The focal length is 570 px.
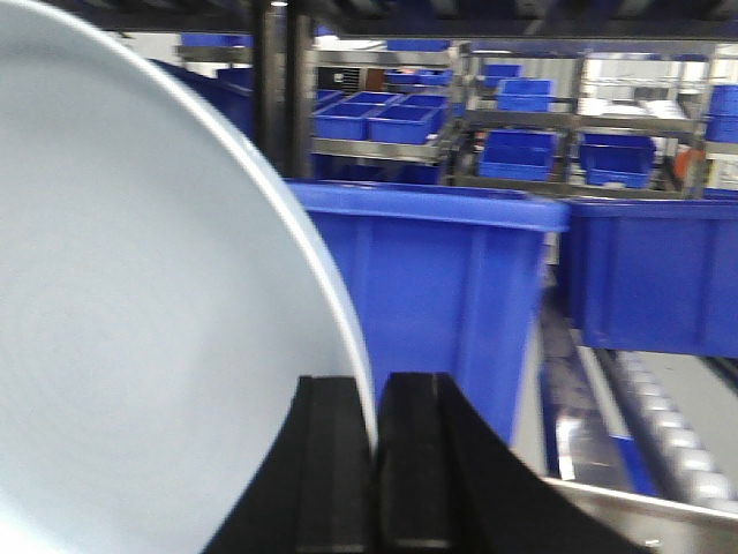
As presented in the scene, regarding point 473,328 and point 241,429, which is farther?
point 473,328

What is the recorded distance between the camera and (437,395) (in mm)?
106

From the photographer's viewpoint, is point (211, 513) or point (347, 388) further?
point (211, 513)

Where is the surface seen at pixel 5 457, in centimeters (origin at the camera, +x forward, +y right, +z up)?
(16.3, -10.4, -5.8)

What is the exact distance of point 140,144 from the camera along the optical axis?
12.8cm

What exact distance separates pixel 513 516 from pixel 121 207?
0.111 metres

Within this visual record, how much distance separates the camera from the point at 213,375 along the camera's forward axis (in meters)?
0.144

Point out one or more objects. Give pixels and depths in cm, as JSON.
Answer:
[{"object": "blue bin", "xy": [427, 300], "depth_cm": 29.9}, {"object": "plate", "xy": [140, 324], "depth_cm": 14.6}]

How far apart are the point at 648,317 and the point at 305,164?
22.65 inches

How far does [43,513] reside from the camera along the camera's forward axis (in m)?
0.161

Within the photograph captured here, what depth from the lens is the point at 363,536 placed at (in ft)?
0.243

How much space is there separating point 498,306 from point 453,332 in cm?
2.9

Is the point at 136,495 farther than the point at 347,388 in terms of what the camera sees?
Yes

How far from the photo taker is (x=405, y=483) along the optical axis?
0.086m

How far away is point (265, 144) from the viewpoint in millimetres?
944

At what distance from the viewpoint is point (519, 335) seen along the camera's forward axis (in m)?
0.353

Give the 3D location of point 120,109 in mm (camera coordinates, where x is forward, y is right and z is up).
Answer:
(126, -55, 33)

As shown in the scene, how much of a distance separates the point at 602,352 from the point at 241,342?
61.7 cm
